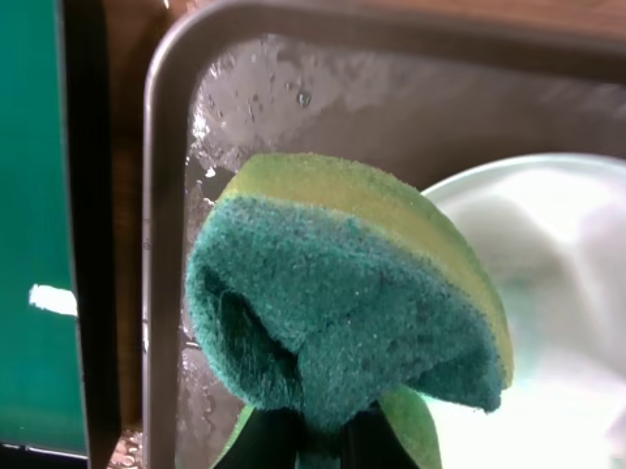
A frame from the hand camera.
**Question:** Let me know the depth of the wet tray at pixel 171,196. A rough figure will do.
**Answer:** approx. 195 millimeters

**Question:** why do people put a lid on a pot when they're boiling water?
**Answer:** the lid traps heat so the water boils faster.

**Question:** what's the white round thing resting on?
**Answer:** it's sitting in a wet, grey-brown tray with raised edges.

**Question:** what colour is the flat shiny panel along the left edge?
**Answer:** green, with a black border

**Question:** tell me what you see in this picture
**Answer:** a gripper is pinching a folded two-tone sponge above a wet tray that has a white, round dish in it.

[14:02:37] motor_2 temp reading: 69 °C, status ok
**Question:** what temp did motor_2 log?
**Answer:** motor_2 logged 69 °C.

